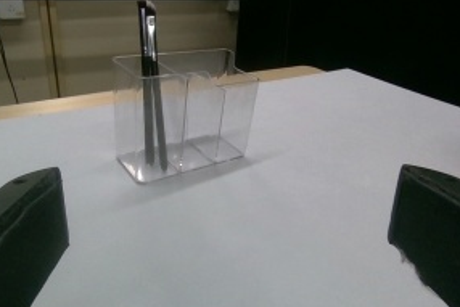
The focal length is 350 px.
Query: If a crop mistakenly cut the wall socket out of the photo, which half was kept, right or left?
Result: right
Query: To move the wall socket away from the middle of the image, do I slide it right or left?
Result: left
